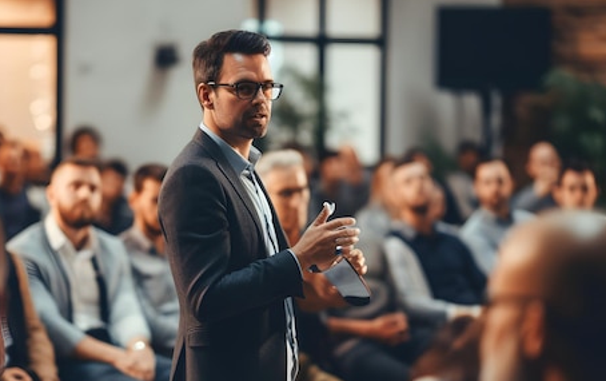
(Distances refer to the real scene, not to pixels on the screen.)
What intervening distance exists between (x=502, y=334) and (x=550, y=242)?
0.11 metres

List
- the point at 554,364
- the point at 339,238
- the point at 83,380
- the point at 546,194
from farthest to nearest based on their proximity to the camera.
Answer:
the point at 546,194 > the point at 83,380 > the point at 339,238 > the point at 554,364

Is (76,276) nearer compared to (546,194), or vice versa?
(76,276)

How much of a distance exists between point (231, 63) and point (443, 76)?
25.8ft

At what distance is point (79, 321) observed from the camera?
4.14m

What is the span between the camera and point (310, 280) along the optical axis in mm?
3511

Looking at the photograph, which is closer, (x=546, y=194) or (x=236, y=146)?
(x=236, y=146)

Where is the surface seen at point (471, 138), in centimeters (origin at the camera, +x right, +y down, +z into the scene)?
(161, -50, 1081)

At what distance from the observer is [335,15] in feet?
34.8

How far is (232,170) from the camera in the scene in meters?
2.42

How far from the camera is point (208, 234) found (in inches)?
90.4

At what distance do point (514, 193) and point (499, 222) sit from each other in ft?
13.9

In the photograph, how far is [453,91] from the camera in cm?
1037

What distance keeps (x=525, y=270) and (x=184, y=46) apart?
26.1 feet

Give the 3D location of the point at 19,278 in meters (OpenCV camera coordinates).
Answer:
(-0.96, 0.30, 3.77)

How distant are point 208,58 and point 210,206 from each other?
1.19ft

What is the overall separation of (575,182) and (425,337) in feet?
6.22

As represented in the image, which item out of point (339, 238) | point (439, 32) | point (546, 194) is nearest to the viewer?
point (339, 238)

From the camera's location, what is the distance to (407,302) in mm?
5009

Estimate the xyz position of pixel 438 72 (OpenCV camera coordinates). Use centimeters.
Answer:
(121, -105, 1014)

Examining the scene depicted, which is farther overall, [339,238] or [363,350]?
[363,350]

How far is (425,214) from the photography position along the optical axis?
535 centimetres

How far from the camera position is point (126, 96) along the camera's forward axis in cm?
878
